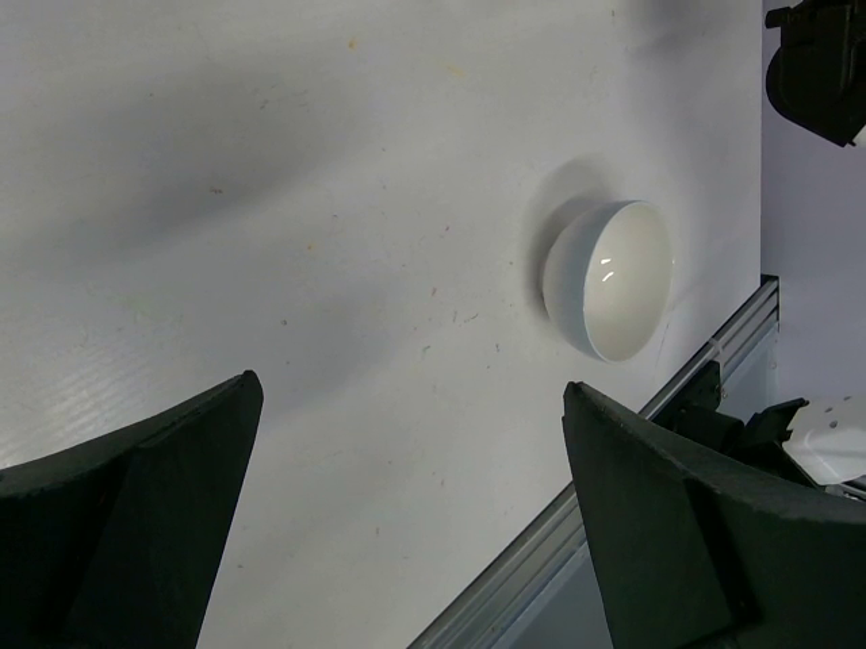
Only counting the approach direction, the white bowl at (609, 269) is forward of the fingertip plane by 23 cm.
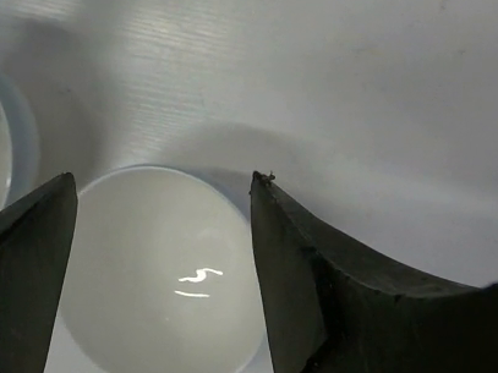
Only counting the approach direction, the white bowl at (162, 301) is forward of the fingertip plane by 3 cm.
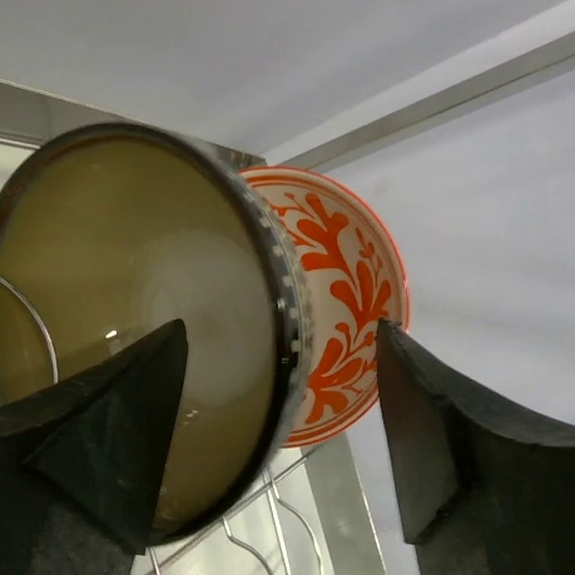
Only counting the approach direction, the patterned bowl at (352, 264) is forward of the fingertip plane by 7 cm.
